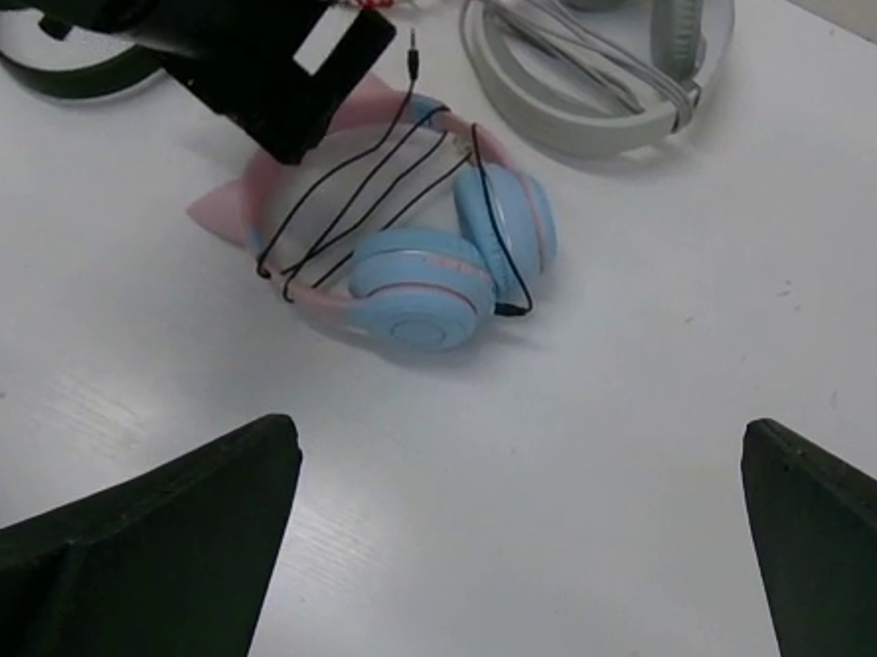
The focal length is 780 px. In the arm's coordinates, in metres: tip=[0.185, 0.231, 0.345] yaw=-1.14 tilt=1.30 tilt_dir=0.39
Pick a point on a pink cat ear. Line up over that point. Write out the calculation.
Pink cat ear: at (220, 212)
Going straight down, the gripper lands at: (460, 604)
Error right in the image ≈ -0.175 m
Error up in the image ≈ 0.247 m
Image right, in the arm's axes = (cos(yaw), sin(yaw)) = (cos(-1.14), sin(-1.14)) = (0.418, -0.909)
Image up, in the arm's axes = (-sin(yaw), cos(yaw)) = (0.909, 0.418)
Move = error right × image right + error up × image up = -0.175 × (0.418, -0.909) + 0.247 × (0.909, 0.418) = (0.151, 0.262) m
Target = tip + move = (0.185, 0.231) + (0.151, 0.262) = (0.336, 0.493) m
Distance to move = √(0.151² + 0.262²) = 0.302 m
Lined up to begin with (within 0.02 m)? 0.302 ≥ 0.02, so no
